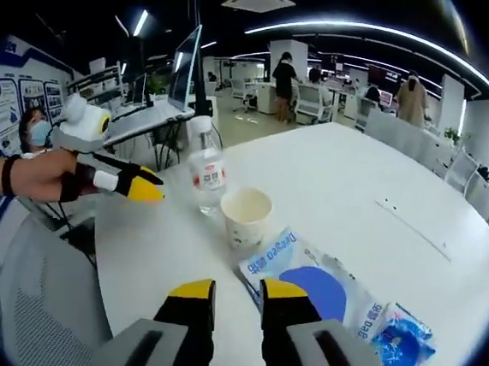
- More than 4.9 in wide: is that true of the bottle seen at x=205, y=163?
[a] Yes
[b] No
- b
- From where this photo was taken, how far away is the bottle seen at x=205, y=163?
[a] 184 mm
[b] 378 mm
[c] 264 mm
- c
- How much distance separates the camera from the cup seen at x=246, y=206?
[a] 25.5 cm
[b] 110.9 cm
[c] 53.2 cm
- a
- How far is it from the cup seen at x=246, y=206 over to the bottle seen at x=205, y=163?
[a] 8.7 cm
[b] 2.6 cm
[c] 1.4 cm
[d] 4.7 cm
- a
